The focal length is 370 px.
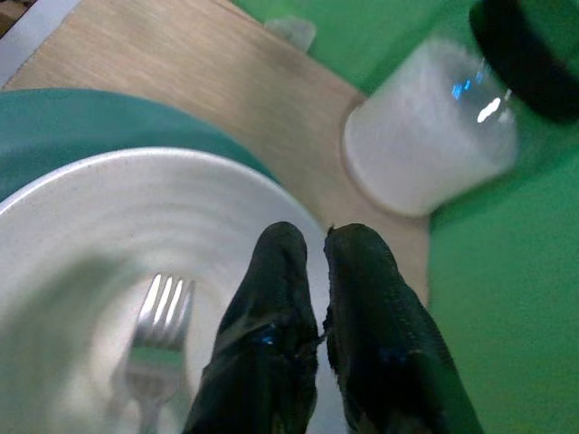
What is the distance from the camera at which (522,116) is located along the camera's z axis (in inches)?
7.86

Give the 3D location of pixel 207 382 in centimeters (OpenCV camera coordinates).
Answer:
(-1.4, 2.9, 6.3)

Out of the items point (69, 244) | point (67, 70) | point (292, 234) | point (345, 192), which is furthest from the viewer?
point (345, 192)

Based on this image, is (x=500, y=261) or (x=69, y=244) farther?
(x=500, y=261)

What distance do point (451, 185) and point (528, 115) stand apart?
65 millimetres

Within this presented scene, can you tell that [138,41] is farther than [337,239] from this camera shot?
Yes

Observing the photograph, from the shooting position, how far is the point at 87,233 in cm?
14.8

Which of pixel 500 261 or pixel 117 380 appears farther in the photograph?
pixel 500 261

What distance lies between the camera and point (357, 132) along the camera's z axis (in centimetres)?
27.4

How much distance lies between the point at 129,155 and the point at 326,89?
8.39 inches

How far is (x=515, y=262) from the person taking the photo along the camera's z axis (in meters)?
0.226

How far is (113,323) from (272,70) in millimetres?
219

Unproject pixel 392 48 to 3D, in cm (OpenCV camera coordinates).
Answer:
(8.1, -13.2, 29.1)

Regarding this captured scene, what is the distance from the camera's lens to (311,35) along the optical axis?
0.301 metres

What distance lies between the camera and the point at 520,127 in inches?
8.12

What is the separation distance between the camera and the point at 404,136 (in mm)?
241

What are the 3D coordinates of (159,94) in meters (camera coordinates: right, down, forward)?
(-0.085, -0.078, 0.237)

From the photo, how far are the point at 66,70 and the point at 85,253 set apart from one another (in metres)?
0.131

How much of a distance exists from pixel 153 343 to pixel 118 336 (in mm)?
15

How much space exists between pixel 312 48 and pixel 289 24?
0.088 feet

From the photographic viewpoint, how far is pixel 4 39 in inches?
8.39

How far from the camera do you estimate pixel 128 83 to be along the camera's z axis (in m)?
0.231

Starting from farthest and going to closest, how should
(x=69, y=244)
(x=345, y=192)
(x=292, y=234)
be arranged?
(x=345, y=192) > (x=69, y=244) > (x=292, y=234)
